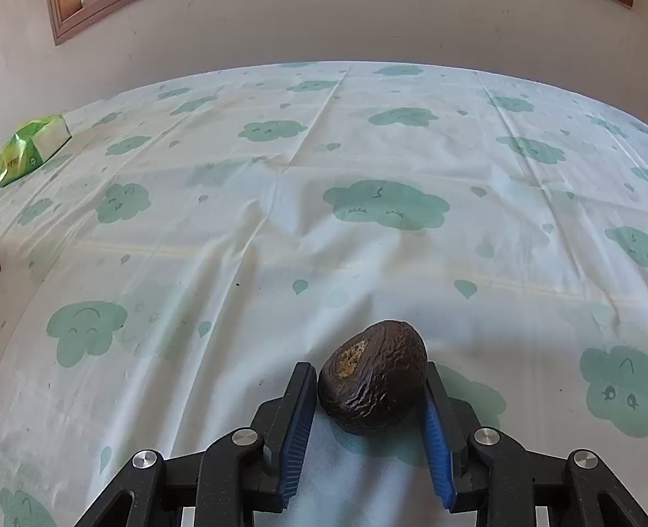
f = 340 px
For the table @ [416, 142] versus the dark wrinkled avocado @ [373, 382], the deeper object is the table.
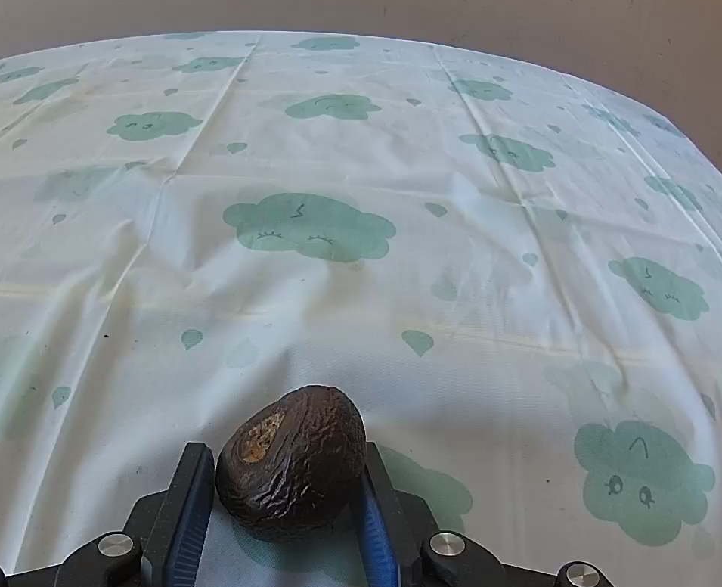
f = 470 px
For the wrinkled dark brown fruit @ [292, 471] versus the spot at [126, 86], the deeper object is the spot at [126, 86].
